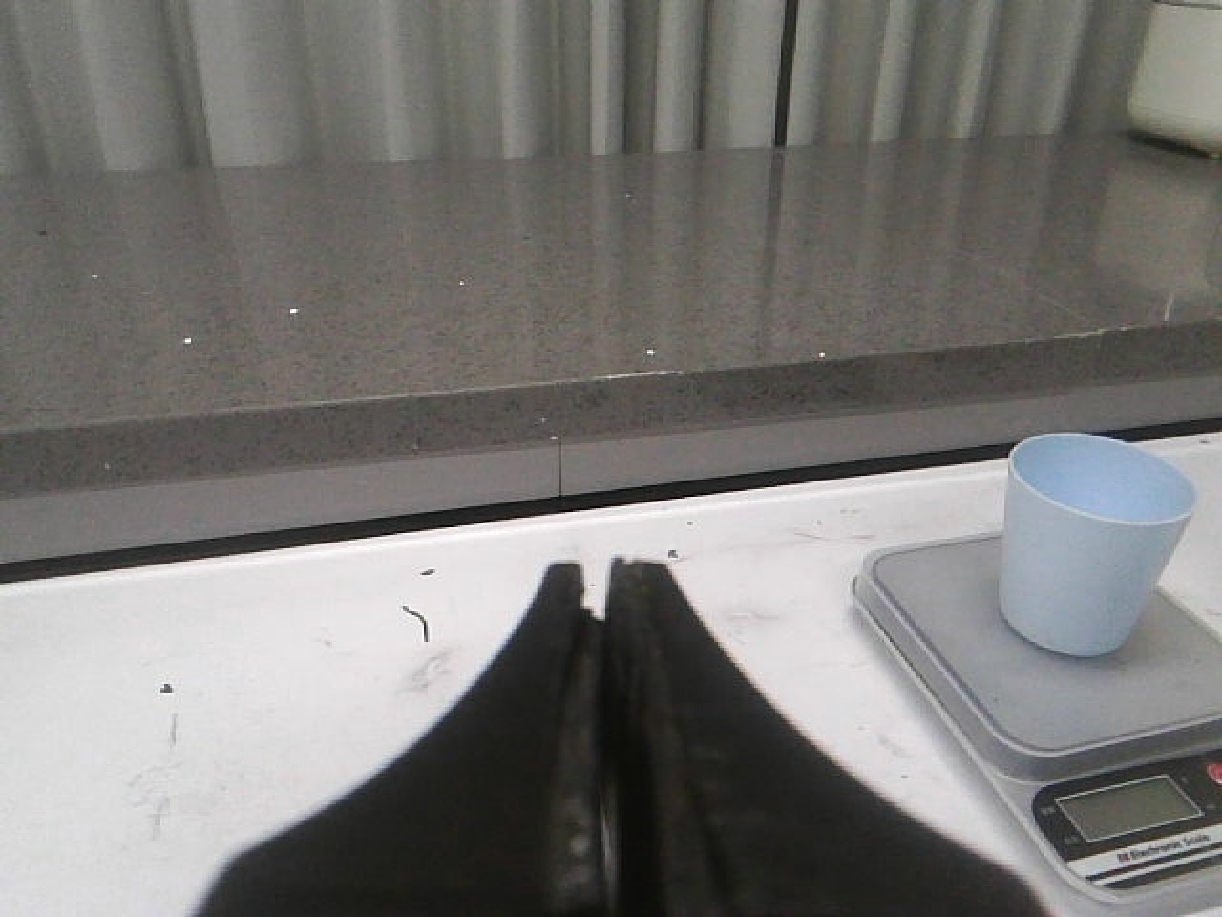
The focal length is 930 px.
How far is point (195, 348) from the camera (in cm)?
61.1
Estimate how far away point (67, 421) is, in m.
0.520
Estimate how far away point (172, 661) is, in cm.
48.6
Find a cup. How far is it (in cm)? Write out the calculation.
Pixel: (1089, 539)
Edges: (1083, 658), (1107, 437)
Size in the image = sqrt((1107 - 1083)^2 + (658 - 437)^2) = 222 px
Actual size ≈ 10.2 cm
Distance = focal length * actual size / size in the image = 930 * 10.2 / 222 = 42.7 cm
